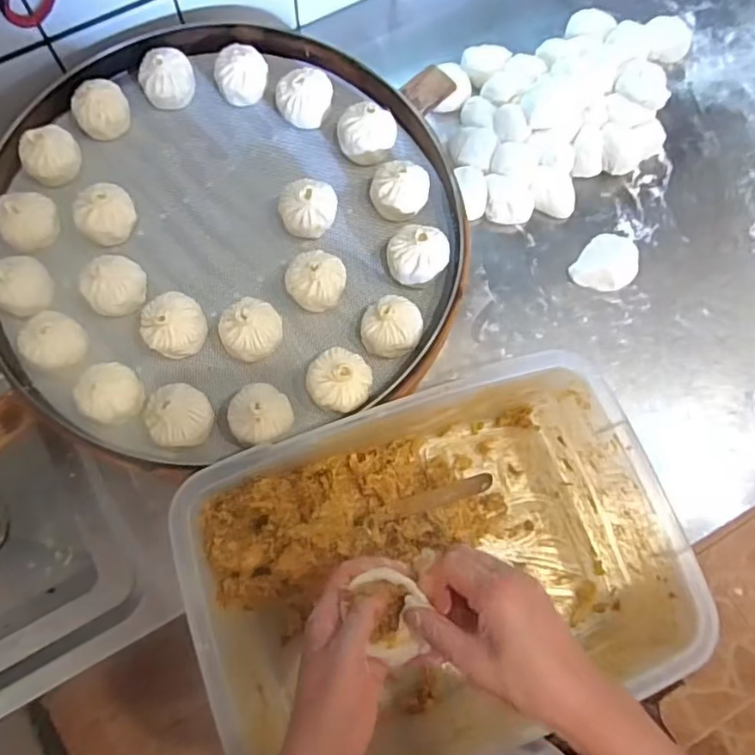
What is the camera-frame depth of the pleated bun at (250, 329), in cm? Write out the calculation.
Edges: (217, 329), (283, 329)
Actual span parallel to the image plane ~ 6.6 cm
Apparent span = 283 - 217 = 66 px
Focal length ~ 580 px
Distance = focal length * actual span / apparent span = 580 * 6.6 / 66 = 58.0 cm
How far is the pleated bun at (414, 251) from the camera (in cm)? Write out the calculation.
Edges: (385, 255), (450, 255)
Actual span parallel to the image plane ~ 6.7 cm
Apparent span = 450 - 385 = 65 px
Distance = focal length * actual span / apparent span = 580 * 6.7 / 65 = 59.8 cm
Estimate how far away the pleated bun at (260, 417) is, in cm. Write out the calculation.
Edges: (226, 414), (294, 414)
Actual span parallel to the image plane ~ 6.5 cm
Apparent span = 294 - 226 = 68 px
Distance = focal length * actual span / apparent span = 580 * 6.5 / 68 = 55.4 cm
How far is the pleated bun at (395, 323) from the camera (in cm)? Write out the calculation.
Edges: (391, 294), (391, 359)
Actual span parallel to the image plane ~ 6.4 cm
Apparent span = 359 - 294 = 65 px
Distance = focal length * actual span / apparent span = 580 * 6.4 / 65 = 57.1 cm
